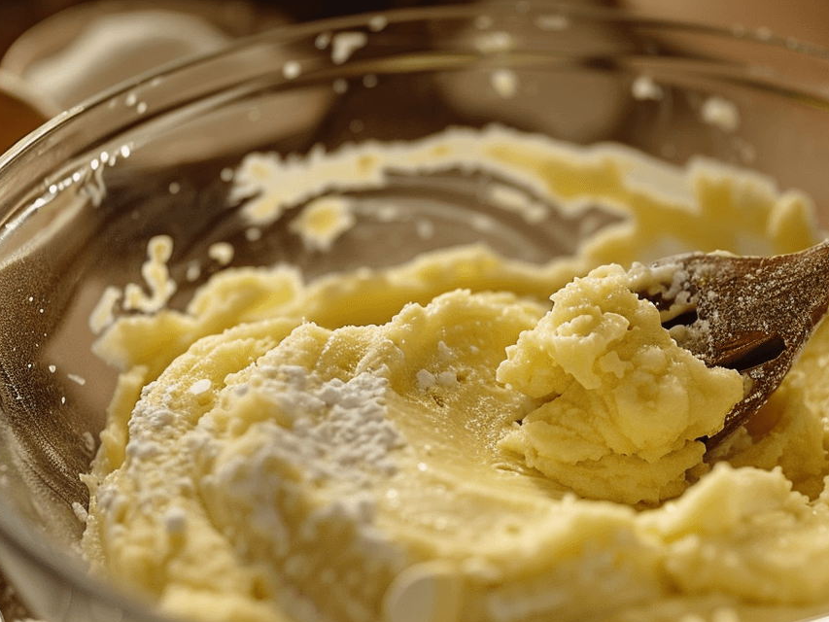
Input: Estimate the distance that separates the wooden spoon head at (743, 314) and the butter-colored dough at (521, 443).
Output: 5.1 cm.
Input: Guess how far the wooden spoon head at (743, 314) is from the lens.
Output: 35.3 cm.
